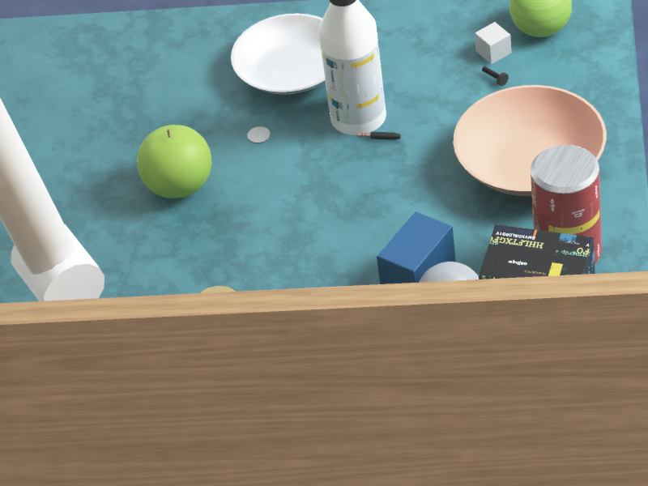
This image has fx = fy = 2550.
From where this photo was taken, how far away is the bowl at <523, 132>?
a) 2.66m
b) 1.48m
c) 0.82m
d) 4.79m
a
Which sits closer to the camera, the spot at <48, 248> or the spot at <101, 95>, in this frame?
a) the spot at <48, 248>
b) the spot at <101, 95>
a
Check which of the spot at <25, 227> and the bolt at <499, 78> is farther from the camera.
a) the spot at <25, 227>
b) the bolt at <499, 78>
b
